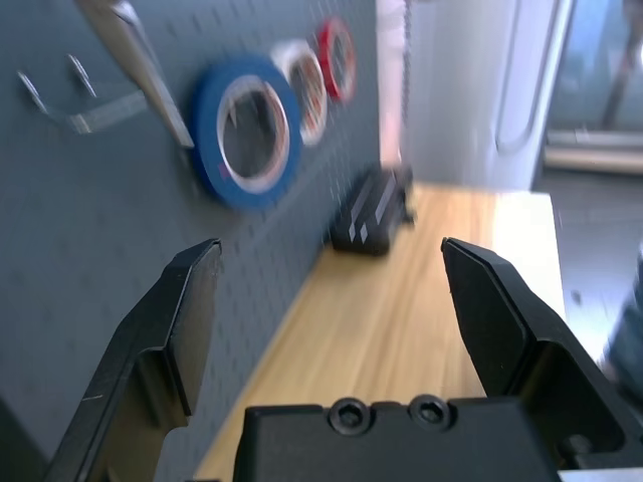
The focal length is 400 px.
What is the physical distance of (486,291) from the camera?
10.2 cm

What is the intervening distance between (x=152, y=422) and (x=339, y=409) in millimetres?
43

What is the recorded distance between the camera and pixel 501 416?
63 mm

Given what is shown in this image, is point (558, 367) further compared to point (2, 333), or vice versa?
point (2, 333)

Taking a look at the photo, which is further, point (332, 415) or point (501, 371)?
point (501, 371)

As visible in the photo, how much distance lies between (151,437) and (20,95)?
0.167 metres

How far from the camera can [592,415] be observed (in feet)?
0.238

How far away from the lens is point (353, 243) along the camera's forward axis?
546 mm

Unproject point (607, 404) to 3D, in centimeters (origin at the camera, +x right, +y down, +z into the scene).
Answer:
(5.1, 2.9, 7.0)

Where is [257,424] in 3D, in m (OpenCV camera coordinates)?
(-0.010, 0.029, 0.062)

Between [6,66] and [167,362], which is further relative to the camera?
[6,66]

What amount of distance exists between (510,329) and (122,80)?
0.227m

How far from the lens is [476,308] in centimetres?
10.8

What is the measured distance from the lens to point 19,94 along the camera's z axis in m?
0.170

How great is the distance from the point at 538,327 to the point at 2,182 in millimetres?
205

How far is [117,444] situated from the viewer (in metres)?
0.067

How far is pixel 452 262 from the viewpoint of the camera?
0.411 feet
